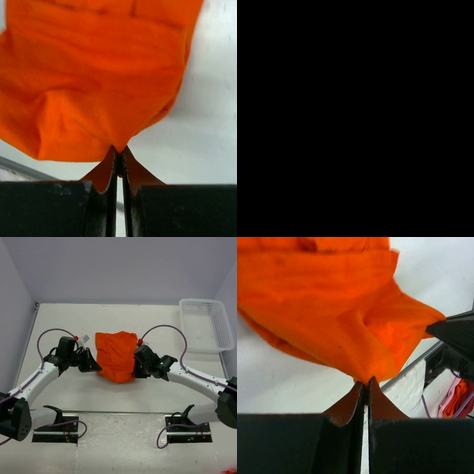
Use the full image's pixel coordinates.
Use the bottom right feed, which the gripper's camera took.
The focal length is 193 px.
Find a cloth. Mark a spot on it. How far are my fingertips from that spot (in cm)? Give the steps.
Where the fingertips would meet: at (365, 388), depth: about 14.8 cm
Cloth: at (329, 311), depth: about 21.6 cm
Forward = object depth - fingertip depth = 21.6 - 14.8 = 6.8 cm
Right of the fingertips: about -4.5 cm
Down from the fingertips: about -7.6 cm
Straight-line distance = sqrt(forward^2 + right^2 + down^2) = sqrt(6.8^2 + (-4.5)^2 + (-7.6)^2) = 11.1 cm
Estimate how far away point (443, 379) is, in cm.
66.8
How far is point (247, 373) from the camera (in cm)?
19.6
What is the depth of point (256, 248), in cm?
16.8
